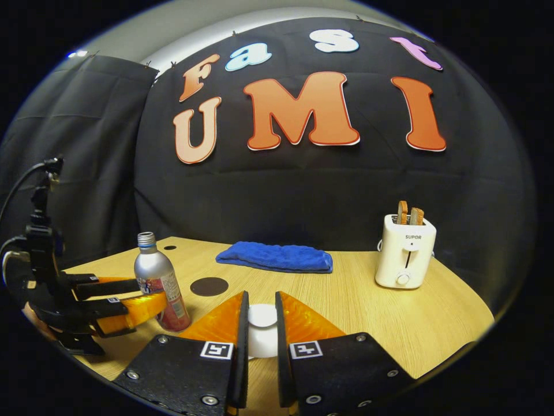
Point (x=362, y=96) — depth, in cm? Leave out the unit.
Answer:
43.6
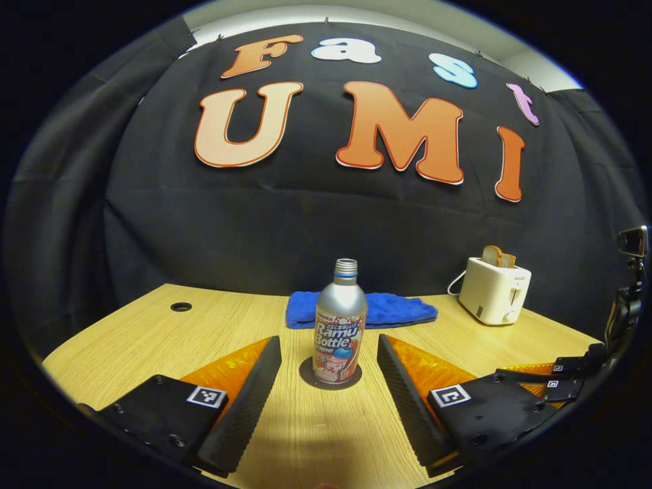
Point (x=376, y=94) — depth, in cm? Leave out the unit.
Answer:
45.4
